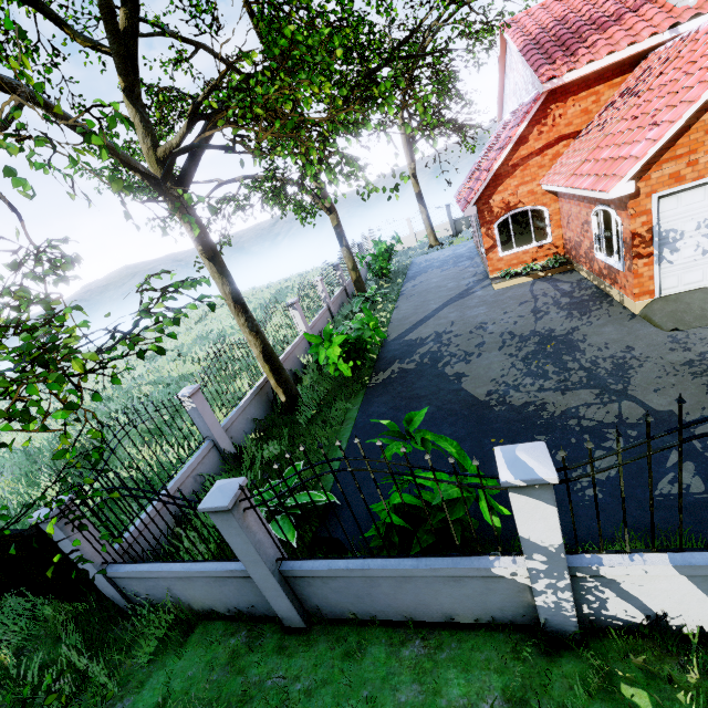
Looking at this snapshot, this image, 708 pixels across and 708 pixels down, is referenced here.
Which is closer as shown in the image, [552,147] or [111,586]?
[111,586]

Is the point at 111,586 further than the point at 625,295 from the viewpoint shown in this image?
No

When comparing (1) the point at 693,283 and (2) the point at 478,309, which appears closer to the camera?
(1) the point at 693,283

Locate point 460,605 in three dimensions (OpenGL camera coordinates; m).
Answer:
(1.23, -2.90, -4.08)

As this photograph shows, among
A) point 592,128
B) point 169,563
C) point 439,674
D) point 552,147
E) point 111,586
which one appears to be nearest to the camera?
point 439,674

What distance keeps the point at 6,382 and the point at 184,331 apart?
31901 mm

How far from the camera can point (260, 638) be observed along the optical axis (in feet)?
15.9

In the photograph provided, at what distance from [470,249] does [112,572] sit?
23031mm

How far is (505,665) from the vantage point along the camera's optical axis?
12.1 feet

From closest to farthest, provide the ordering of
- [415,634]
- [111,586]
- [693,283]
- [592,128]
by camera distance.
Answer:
[415,634] → [111,586] → [693,283] → [592,128]

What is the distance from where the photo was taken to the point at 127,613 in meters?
6.08

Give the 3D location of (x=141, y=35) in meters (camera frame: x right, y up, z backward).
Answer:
(-6.74, 10.07, -11.20)

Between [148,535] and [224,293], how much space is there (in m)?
5.68

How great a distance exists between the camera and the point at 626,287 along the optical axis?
9.45 meters

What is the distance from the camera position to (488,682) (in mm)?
3625

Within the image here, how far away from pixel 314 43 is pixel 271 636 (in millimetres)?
8053

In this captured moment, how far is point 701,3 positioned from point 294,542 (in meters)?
18.1

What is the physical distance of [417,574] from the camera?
3.97 meters

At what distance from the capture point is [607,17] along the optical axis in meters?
12.2

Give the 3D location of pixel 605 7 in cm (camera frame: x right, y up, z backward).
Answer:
(886, 1222, -1247)

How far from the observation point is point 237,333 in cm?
2159

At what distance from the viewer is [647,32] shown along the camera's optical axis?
10.7 meters

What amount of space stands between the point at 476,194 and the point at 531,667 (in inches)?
560
